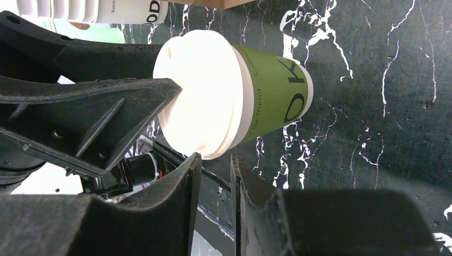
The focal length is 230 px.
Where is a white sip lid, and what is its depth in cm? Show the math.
Pixel: (196, 61)
Edge pixels: (192, 31), (207, 158)
Span in the image = sqrt((207 - 192)^2 + (158 - 31)^2) = 128 px
True span: about 8.4 cm
Depth = focal length * true span / span in the image = 230 * 8.4 / 128 = 15.1 cm
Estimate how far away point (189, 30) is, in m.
0.347
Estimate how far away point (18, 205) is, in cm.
3.2
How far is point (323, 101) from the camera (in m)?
0.208
